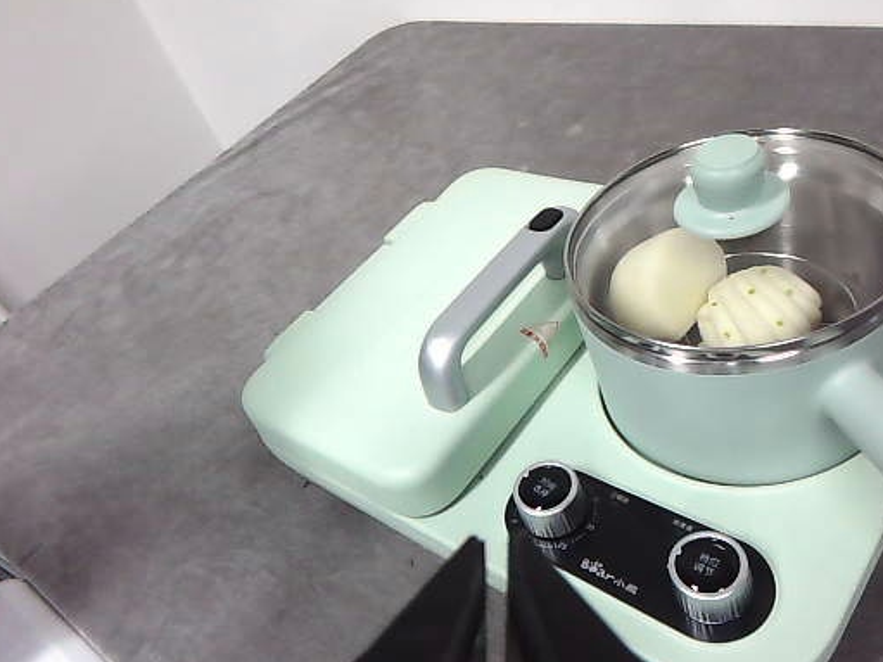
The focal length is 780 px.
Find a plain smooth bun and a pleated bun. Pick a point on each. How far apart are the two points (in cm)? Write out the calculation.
Plain smooth bun: at (667, 280), depth ≈ 38.3 cm
Pleated bun: at (759, 305), depth ≈ 35.2 cm
Gap in the image plane ≈ 3.7 cm
Depth gap = 38.3 - 35.2 = 3.1 cm
Straight-line distance = sqrt(gap in the image plane^2 + depth gap^2) = sqrt(3.7^2 + 3.1^2) = 4.8 cm
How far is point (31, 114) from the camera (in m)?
1.350
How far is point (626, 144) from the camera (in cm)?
69.8
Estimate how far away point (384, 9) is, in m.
1.085
